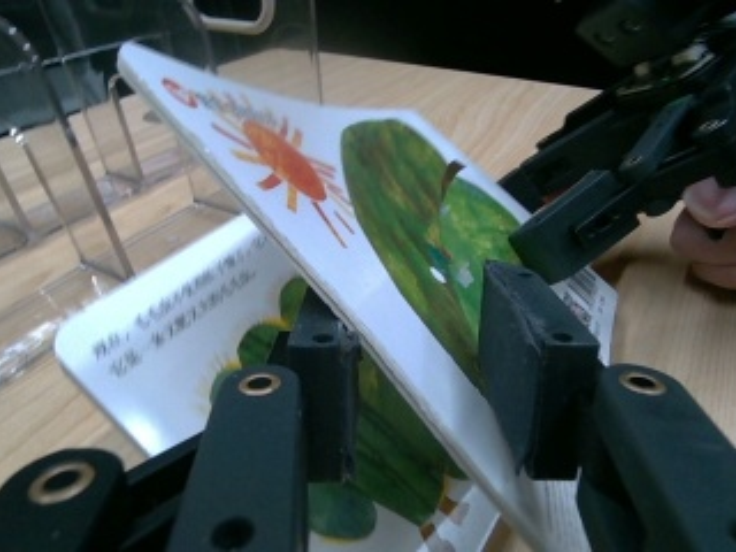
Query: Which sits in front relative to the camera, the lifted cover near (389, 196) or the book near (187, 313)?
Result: Looks like the book.
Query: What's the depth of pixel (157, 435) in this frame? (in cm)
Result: I'd estimate 9.5 cm.
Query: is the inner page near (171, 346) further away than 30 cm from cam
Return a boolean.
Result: false
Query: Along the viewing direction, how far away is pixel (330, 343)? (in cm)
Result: Around 7.4 cm.
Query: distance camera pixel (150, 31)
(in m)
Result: It's roughly 0.260 m from the lens.
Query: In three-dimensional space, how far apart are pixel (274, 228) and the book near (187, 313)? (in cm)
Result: Around 3.8 cm, point to point.
